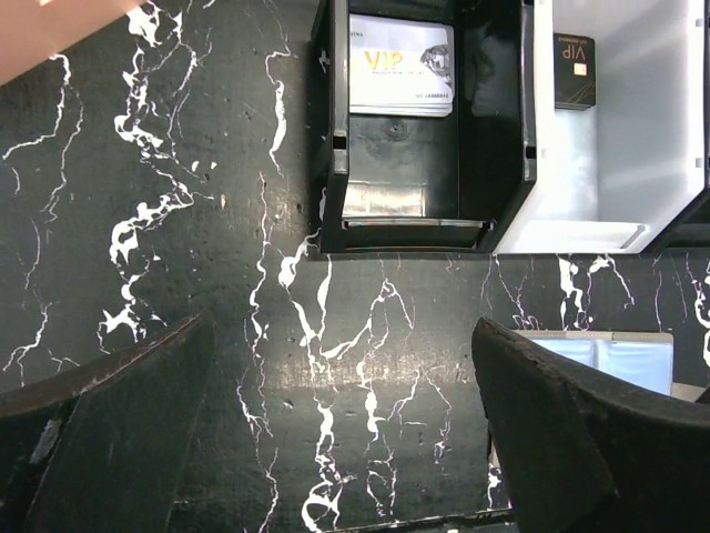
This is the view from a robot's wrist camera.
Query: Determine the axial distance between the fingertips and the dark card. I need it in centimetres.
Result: 25 cm.
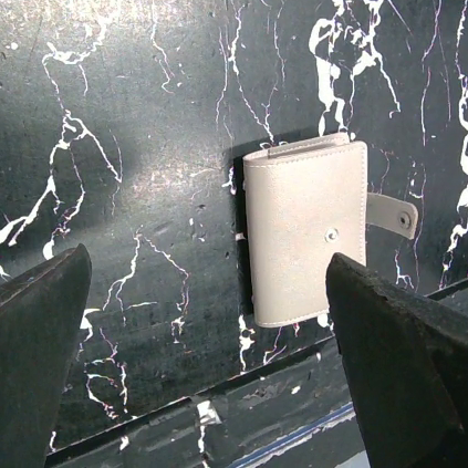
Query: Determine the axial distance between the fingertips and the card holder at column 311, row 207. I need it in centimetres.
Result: 7 cm.
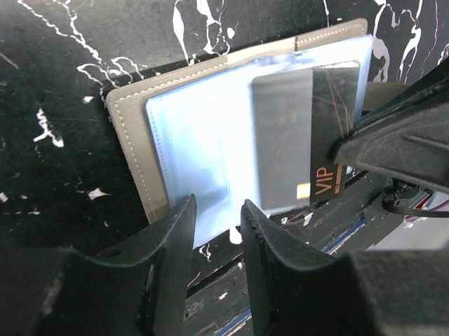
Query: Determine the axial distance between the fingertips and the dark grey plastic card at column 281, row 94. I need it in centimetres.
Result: 3 cm.
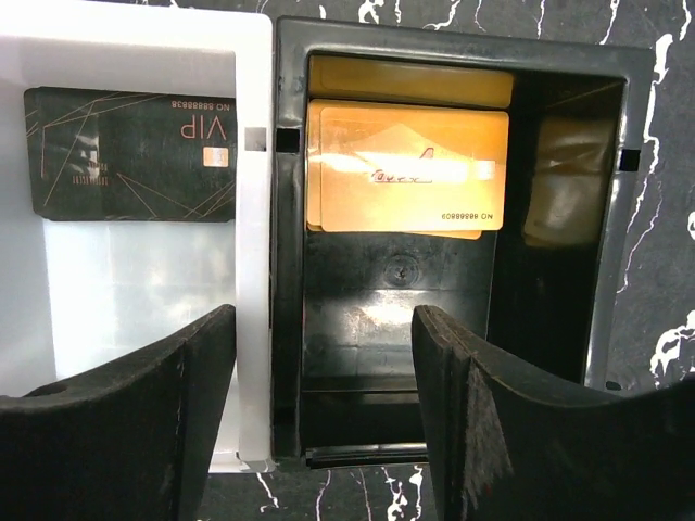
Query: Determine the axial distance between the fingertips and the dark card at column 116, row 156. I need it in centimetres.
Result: 8 cm.
